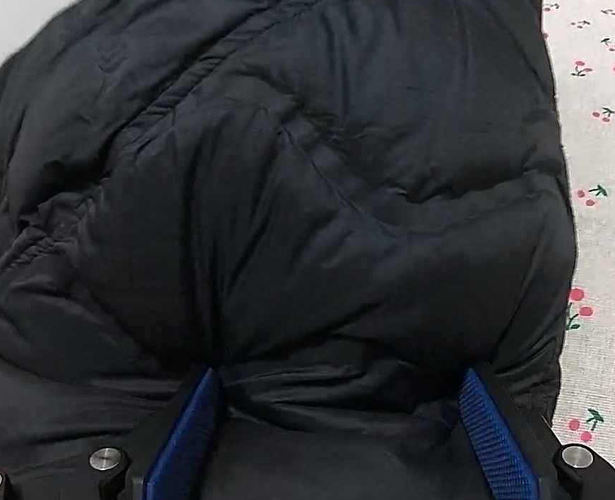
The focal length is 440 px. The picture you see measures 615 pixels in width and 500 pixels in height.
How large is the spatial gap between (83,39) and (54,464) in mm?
134

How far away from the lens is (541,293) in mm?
97

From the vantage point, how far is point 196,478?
0.091 meters

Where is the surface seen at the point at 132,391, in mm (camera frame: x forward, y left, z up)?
(113, 49, -39)

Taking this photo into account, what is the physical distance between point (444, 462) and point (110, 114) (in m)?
0.124

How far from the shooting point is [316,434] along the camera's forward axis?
0.330ft

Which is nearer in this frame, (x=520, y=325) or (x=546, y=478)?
(x=546, y=478)

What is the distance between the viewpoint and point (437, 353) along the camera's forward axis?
0.326 feet

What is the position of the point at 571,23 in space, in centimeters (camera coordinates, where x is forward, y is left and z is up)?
(23.8, -18.1, 16.0)

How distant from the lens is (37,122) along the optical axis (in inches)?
4.68

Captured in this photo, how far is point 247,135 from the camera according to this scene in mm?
97

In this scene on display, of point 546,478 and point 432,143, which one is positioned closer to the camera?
point 546,478

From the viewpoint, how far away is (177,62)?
0.109 metres

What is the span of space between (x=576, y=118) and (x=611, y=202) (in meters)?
0.060

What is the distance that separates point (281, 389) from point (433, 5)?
110mm

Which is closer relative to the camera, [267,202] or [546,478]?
[546,478]

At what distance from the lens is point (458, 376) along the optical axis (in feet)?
0.341

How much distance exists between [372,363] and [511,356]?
0.037m

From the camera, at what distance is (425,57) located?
103 millimetres

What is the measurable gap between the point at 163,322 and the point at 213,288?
1.8 cm

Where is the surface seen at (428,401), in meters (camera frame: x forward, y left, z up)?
(0.106, -0.031, -0.039)
